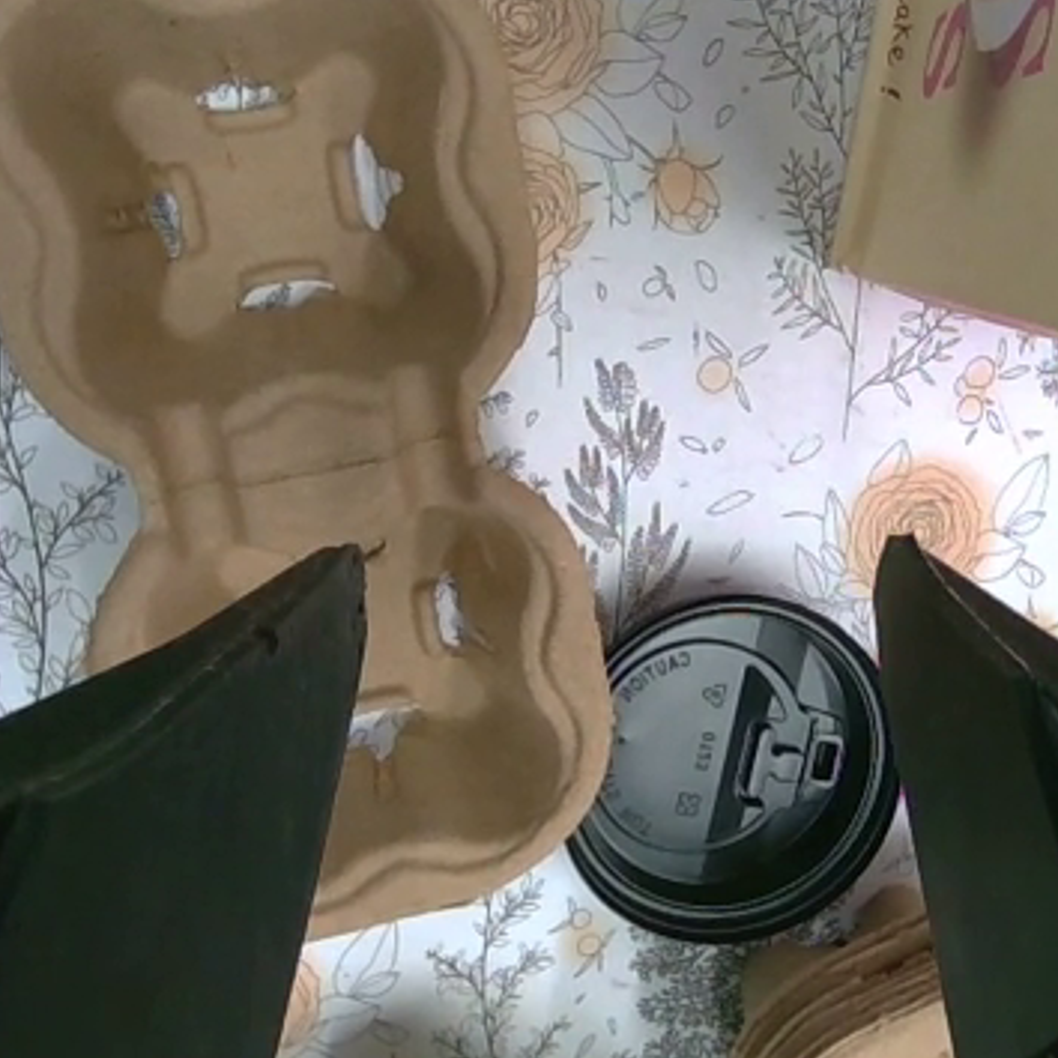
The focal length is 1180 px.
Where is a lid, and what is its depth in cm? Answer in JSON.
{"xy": [745, 805], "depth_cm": 31.6}
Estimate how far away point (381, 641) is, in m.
0.294
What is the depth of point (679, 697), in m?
0.310
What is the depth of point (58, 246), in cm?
22.1
